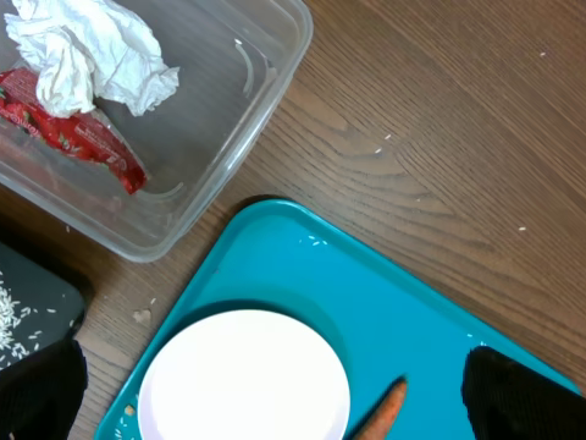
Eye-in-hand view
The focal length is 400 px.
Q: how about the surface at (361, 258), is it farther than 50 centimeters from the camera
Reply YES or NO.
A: NO
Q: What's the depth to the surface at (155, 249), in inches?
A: Its depth is about 9.5 inches.
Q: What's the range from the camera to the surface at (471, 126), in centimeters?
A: Approximately 36.8 centimeters.
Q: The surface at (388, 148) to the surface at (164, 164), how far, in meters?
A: About 0.197 meters apart.
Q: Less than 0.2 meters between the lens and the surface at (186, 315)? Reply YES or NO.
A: NO
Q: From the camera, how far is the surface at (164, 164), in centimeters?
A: That's 32.7 centimeters.
